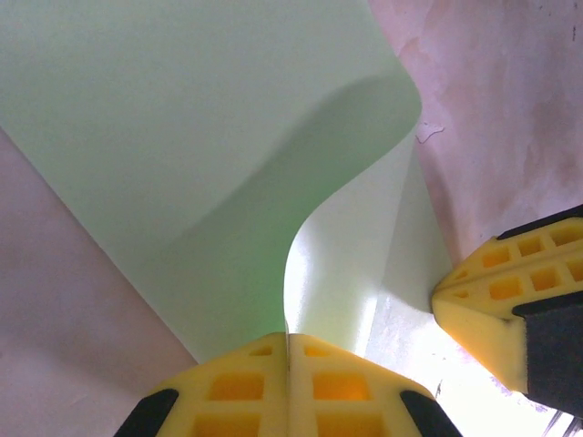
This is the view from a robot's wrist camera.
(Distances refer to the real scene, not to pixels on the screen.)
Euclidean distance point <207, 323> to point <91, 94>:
6.1 cm
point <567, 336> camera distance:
10.2 cm
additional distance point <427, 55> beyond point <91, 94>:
4.8 cm
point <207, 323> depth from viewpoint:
9.5 cm
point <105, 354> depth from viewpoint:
8.3 cm
